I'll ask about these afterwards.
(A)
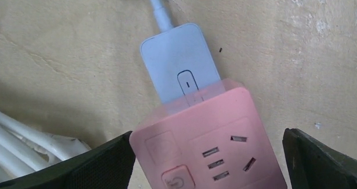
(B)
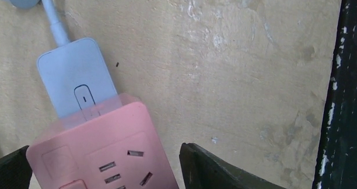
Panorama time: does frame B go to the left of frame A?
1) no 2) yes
1) no
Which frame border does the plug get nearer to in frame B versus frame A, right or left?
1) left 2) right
1) left
